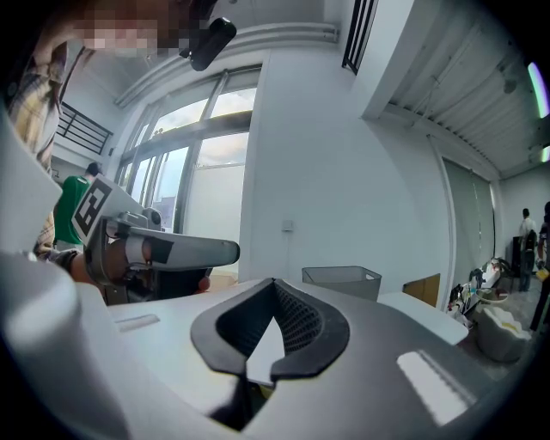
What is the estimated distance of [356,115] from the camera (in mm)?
1042

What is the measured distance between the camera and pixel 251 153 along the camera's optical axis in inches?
42.62

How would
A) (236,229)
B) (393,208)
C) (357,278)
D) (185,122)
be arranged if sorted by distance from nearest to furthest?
(357,278) < (393,208) < (236,229) < (185,122)

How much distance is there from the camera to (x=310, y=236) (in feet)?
3.08

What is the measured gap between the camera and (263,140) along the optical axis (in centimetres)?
110.1

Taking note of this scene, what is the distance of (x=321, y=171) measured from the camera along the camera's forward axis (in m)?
1.00

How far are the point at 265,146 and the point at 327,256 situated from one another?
1.07 m

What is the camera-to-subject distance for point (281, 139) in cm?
108.2

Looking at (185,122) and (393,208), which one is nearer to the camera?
(393,208)

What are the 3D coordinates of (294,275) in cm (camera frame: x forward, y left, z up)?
(91.2, -13.9, -44.7)

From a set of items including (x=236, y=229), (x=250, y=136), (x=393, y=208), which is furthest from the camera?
(x=236, y=229)

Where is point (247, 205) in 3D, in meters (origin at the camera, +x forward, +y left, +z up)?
(1.013, 0.228, 0.079)

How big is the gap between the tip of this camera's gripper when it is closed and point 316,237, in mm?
892

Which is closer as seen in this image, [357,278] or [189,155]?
[357,278]

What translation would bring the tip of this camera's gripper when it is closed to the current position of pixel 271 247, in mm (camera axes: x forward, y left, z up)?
(854, 21, -184)

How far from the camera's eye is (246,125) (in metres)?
1.47

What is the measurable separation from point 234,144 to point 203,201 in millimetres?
829

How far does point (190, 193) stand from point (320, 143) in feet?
5.33

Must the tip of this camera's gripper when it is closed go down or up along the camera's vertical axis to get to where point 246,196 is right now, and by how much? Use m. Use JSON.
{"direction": "up", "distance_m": 0.210}

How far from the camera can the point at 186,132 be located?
1545 mm

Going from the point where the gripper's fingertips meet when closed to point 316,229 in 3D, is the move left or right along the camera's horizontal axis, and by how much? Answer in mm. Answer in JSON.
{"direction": "right", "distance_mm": 314}

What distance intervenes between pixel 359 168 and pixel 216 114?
2133 millimetres

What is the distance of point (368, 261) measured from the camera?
860mm

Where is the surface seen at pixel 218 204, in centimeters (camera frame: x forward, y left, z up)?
(141.6, 65.6, 13.4)

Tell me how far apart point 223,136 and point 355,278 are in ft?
6.94

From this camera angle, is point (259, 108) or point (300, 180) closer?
point (300, 180)

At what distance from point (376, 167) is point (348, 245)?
752 millimetres
